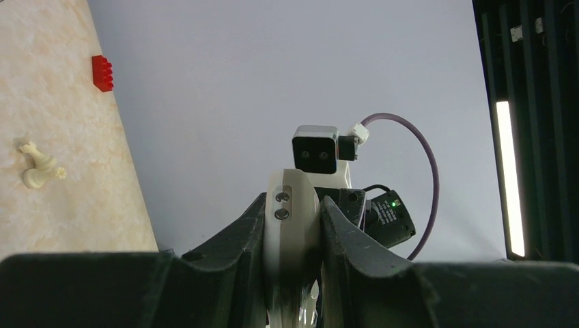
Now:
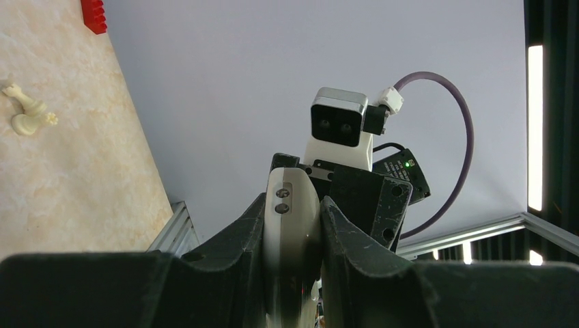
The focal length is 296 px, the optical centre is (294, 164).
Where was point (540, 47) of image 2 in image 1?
[506, 102]
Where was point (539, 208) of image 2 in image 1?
[522, 254]
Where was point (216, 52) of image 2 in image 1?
[211, 108]
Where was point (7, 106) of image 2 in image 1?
[21, 161]
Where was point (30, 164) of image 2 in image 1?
[34, 215]
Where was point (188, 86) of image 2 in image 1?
[184, 138]
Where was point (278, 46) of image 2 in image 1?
[269, 103]
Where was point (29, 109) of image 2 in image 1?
[40, 164]
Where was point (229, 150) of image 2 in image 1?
[220, 199]
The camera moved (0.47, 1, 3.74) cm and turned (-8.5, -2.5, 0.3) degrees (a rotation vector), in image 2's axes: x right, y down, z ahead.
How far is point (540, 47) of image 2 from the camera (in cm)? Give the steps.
Match in image 1: (506, 102)
Lens distortion: small
Without the rotation = (506, 102) rotated by (8.5, 2.5, -0.3) degrees = (536, 50)
Shift in x = 536 − 540 = -4 px, too small to triangulate
Depth ≈ 183.9 cm
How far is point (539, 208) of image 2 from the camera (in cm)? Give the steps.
Match in image 1: (522, 254)
Lens distortion: small
Without the rotation = (522, 254) rotated by (8.5, 2.5, -0.3) degrees = (535, 209)
Shift in x = 535 − 539 = -4 px, too small to triangulate
Depth ≈ 211.9 cm
